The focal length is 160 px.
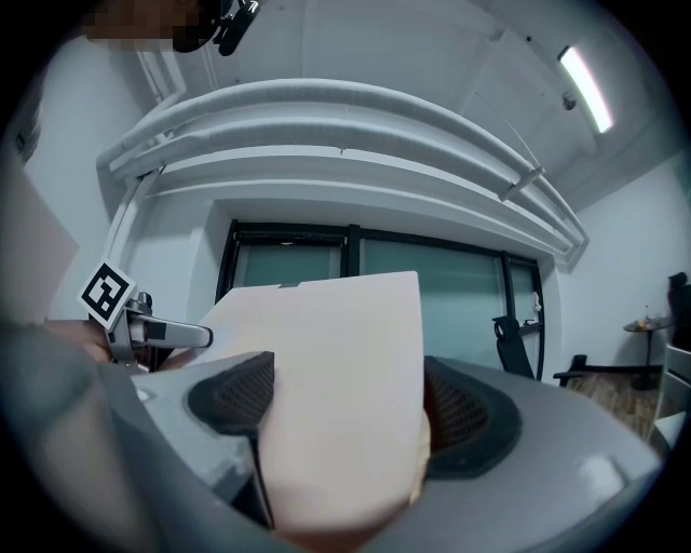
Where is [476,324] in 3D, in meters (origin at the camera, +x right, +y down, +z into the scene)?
(1.204, 0.450, 1.246)

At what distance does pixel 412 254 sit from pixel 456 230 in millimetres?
405

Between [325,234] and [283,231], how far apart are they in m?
0.309

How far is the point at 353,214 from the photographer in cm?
104.0

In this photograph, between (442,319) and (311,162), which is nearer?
(311,162)

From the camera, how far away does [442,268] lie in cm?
131.8

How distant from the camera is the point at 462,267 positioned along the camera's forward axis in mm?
1357

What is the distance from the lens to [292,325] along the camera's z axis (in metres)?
0.119

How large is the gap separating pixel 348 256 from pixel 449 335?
3.478 feet

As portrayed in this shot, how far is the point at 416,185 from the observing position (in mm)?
1002

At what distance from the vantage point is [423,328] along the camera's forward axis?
1172mm

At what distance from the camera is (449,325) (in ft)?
3.956

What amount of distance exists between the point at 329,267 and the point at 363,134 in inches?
33.69

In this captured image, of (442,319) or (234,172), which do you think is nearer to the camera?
(234,172)

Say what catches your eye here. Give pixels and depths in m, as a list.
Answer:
- folder (346, 335): 0.104 m

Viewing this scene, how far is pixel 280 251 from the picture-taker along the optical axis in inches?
45.70

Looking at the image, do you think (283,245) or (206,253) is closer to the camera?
(206,253)

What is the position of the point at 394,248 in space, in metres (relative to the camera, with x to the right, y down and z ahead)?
(0.390, -0.222, 1.293)
